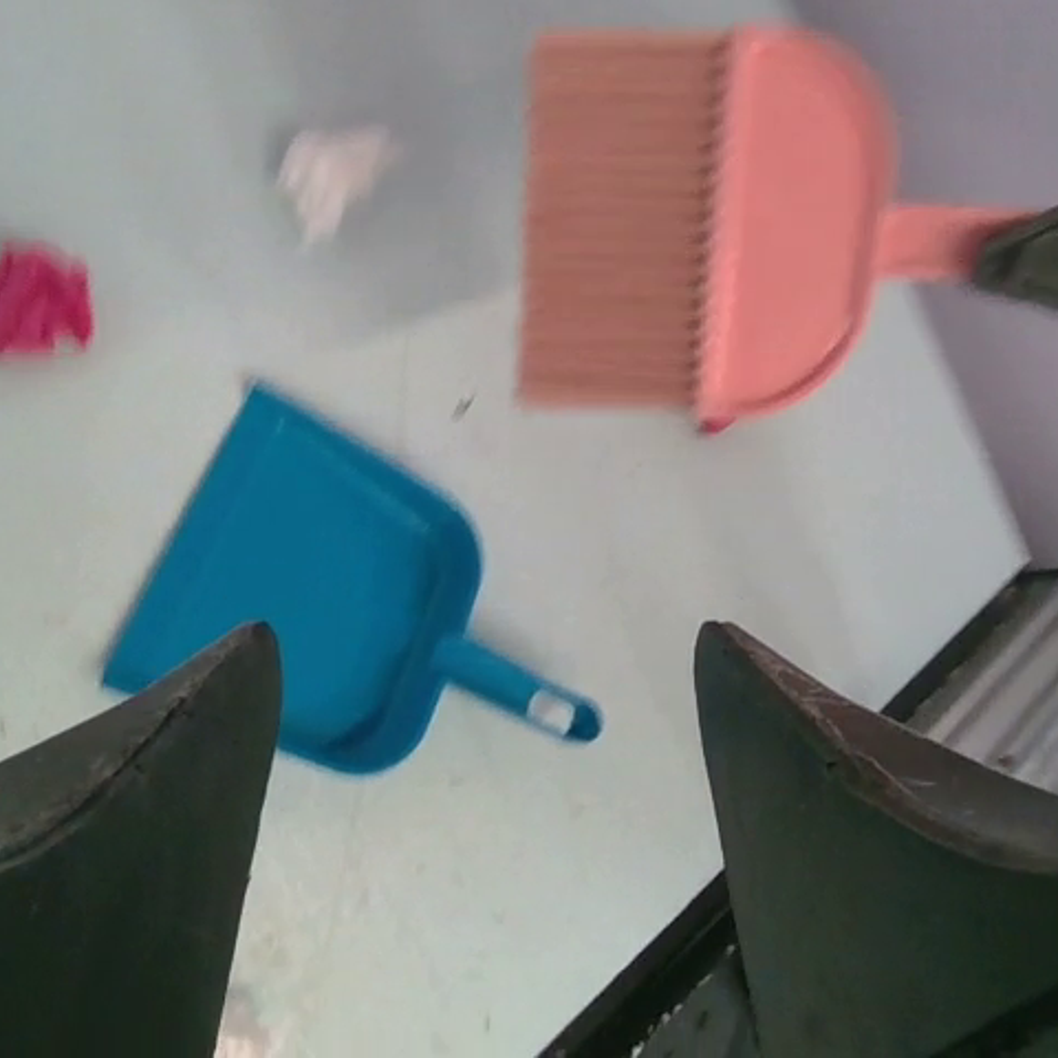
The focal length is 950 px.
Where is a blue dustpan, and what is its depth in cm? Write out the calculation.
Location: (325, 549)
Edge pixels: (177, 531), (567, 740)
Span in pixels = √((567 - 177)² + (740 - 531)²) = 442 px
True span ≈ 17.6 cm
Distance from the camera = focal length · true span / span in pixels = 950 · 17.6 / 442 = 37.8 cm
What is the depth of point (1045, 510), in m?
0.666
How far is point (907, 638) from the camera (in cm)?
55.5
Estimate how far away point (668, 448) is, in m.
0.478
